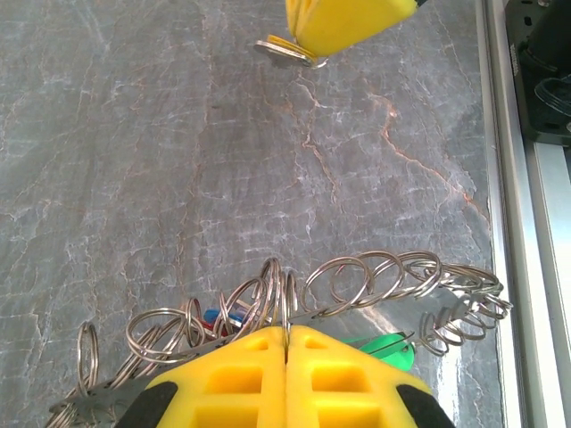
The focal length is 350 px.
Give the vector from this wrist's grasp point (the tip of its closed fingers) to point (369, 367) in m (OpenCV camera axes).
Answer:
(0.016, -0.004, -0.024)

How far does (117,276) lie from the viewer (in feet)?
0.771

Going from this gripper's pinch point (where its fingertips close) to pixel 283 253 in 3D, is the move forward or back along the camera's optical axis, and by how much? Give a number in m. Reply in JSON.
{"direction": "forward", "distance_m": 0.146}

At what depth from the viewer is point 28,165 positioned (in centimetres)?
28.7

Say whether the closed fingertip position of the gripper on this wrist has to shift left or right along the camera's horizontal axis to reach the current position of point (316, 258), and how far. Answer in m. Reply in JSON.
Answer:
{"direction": "right", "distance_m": 0.022}

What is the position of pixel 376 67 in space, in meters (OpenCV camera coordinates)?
(0.091, -0.142, 0.336)

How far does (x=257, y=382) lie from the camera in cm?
7.2

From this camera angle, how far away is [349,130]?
0.295 meters

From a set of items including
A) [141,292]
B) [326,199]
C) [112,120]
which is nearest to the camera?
[141,292]

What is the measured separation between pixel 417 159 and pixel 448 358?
0.149 m

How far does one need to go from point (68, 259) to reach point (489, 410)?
0.908 ft

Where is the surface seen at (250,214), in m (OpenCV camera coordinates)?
(-0.023, 0.000, 0.256)

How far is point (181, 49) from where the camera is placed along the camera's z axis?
36.0 centimetres

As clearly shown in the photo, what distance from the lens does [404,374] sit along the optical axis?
6.7 cm

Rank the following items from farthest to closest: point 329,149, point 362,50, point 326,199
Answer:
1. point 362,50
2. point 329,149
3. point 326,199

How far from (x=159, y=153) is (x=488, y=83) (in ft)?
0.988

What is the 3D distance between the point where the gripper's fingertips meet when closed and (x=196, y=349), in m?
0.028

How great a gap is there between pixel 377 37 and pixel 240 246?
0.881 ft

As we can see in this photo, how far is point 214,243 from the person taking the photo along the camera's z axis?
0.245 m

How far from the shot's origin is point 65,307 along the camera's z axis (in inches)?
8.87

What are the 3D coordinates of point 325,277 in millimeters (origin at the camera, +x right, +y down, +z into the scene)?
(29, 41, 230)

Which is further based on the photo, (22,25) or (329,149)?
(22,25)

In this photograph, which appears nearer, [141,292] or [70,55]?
[141,292]

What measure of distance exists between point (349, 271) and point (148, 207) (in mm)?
154

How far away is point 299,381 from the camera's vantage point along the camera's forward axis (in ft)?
0.212

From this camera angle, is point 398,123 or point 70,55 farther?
point 70,55

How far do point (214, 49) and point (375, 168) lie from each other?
212mm
